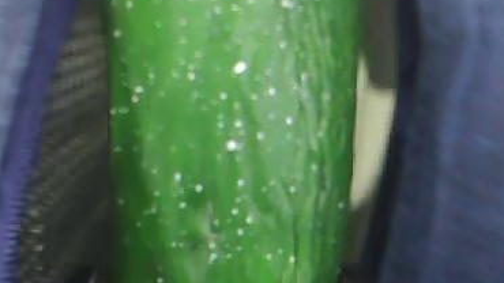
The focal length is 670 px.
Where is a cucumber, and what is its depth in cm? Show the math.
Pixel: (225, 184)
Opposite edges: (114, 198), (347, 195)
Size in the image = sqrt((347 - 114)^2 + (198 - 195)^2) = 233 px
Actual size: about 3.4 cm
Distance from the camera = focal length * actual size / size in the image = 670 * 3.4 / 233 = 9.8 cm
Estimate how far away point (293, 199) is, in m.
0.094
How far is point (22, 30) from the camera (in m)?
0.106
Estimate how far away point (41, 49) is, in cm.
10.8
